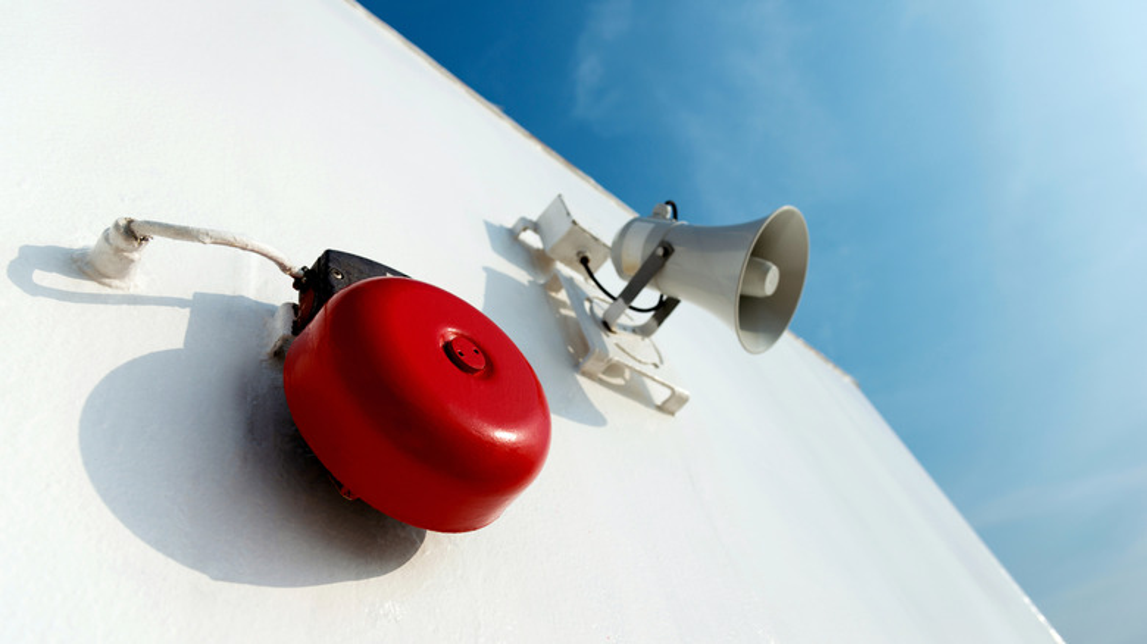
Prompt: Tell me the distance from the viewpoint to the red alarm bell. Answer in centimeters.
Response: 44.5 centimetres.

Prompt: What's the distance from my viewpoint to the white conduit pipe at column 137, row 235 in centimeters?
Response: 50.2 centimetres.

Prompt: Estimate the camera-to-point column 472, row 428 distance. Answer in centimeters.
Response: 45.7 centimetres.

